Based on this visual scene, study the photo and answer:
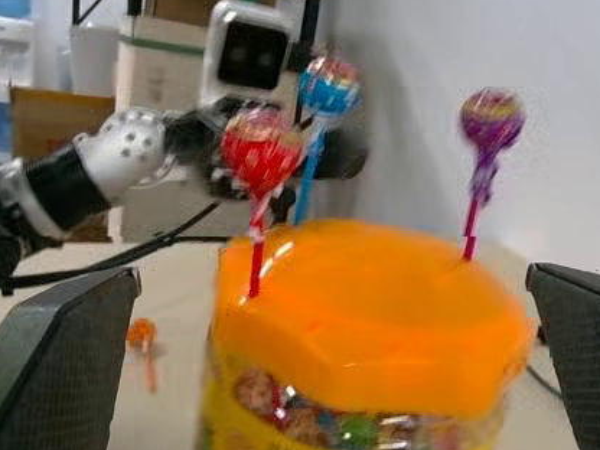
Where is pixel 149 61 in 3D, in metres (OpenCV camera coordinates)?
(-0.287, -0.312, 1.100)

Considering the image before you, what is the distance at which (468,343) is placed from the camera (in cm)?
20.6

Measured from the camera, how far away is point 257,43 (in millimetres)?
337

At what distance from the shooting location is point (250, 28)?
331 mm

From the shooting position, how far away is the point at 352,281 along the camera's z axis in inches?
8.48

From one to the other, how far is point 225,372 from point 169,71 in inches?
38.61

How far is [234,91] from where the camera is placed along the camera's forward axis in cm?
34.9

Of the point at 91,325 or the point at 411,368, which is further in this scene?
the point at 411,368

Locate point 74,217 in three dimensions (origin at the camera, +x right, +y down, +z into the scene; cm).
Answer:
(-15.2, -0.5, 38.6)

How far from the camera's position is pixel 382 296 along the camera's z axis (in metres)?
0.211

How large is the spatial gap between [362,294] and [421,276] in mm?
31

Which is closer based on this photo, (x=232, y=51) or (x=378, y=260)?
(x=378, y=260)

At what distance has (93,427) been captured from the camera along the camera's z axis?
0.260 ft

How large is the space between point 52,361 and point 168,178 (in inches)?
13.11

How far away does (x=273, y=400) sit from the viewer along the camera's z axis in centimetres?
21.0

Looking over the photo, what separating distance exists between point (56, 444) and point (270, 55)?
0.303 metres

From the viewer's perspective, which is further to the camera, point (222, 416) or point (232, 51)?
point (232, 51)

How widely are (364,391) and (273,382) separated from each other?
0.037 metres

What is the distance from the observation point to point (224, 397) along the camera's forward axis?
229 millimetres

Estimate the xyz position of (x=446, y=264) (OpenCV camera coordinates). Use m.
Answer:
(0.063, 0.017, 0.242)

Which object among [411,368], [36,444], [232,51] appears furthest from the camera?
[232,51]

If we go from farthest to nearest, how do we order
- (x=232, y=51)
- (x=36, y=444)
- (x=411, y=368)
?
1. (x=232, y=51)
2. (x=411, y=368)
3. (x=36, y=444)
